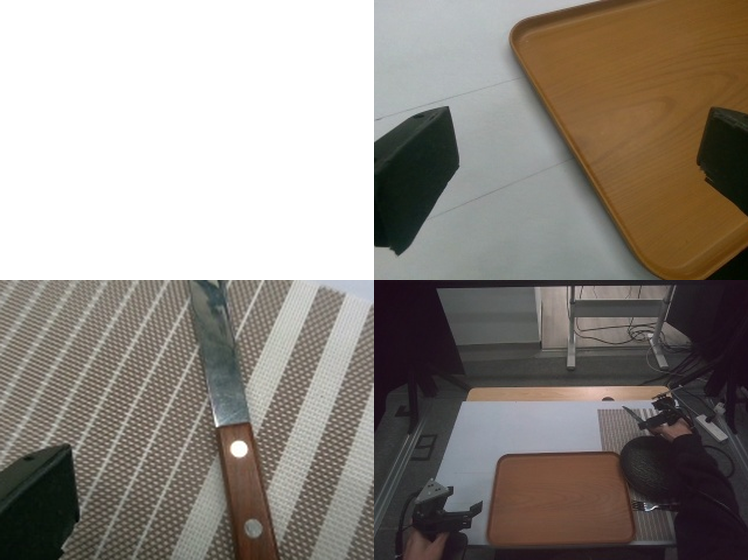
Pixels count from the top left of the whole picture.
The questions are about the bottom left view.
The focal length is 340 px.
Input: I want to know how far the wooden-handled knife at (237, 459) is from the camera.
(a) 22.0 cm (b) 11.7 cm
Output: (b)
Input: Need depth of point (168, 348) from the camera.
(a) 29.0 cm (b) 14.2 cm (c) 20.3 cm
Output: (b)
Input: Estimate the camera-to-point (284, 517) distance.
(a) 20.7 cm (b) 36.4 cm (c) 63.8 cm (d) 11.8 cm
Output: (d)
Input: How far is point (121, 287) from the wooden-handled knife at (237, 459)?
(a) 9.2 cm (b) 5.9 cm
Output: (a)
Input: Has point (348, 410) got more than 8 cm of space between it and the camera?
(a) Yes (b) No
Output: (a)
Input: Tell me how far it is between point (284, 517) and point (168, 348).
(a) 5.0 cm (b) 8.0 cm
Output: (b)
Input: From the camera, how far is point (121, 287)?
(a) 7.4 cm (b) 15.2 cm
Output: (b)
